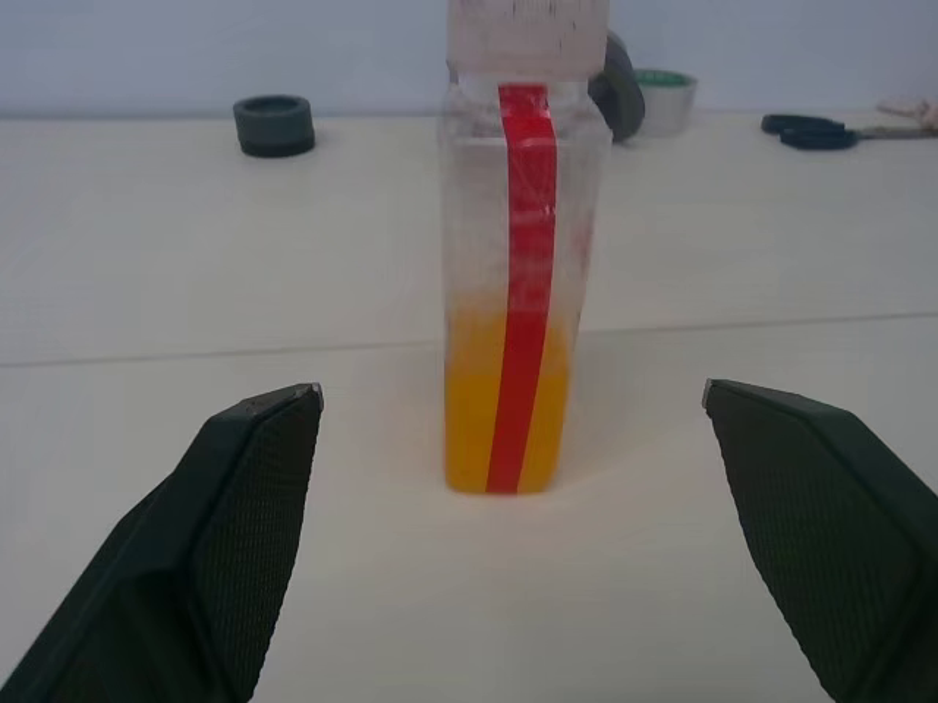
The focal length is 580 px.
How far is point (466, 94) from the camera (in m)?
0.151
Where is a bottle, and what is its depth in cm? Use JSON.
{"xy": [525, 139], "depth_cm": 14.3}
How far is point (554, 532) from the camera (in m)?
0.207
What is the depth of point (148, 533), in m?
0.061
